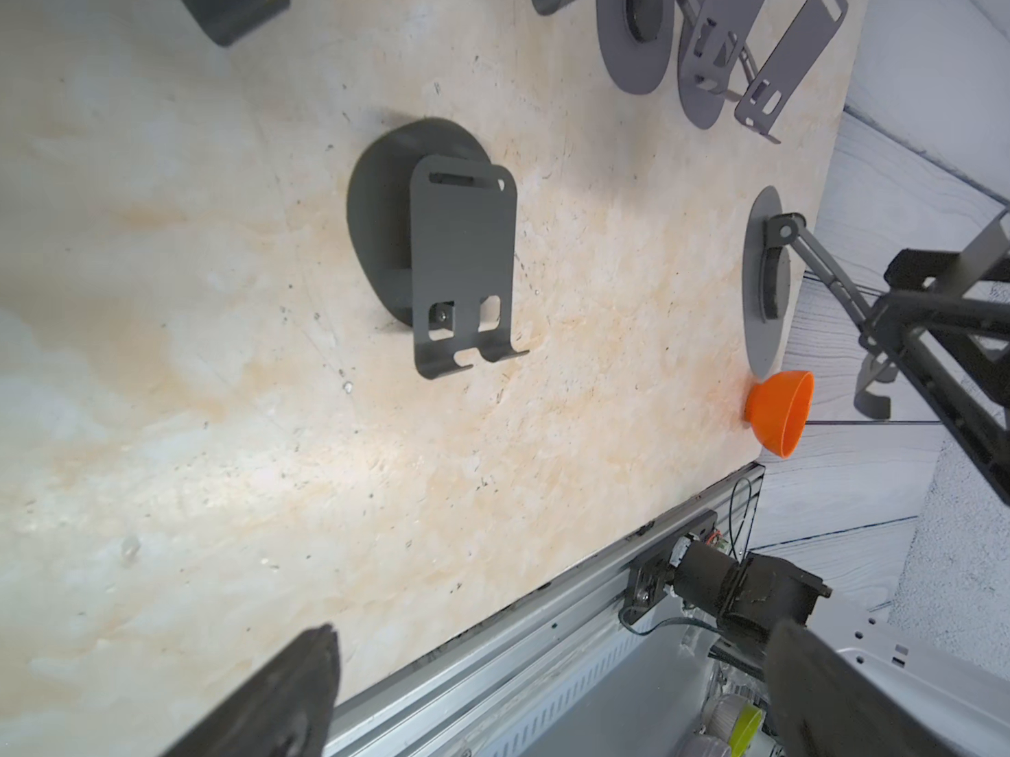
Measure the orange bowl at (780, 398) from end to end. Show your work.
True size ≈ 9.5 cm
Endpoints: (767, 448), (786, 372)
Apparent size = √((786 - 767)² + (448 - 372)²) = 78 px
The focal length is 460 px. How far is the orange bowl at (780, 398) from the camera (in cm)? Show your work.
Depth = focal length × true size / apparent size = 460 × 9.5 / 78 = 56.0 cm
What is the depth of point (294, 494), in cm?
19.1
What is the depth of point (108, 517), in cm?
14.8
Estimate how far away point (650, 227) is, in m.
0.340
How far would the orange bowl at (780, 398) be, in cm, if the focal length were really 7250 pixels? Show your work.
Depth = focal length × true size / apparent size = 7250 × 9.5 / 78 = 883.0 cm
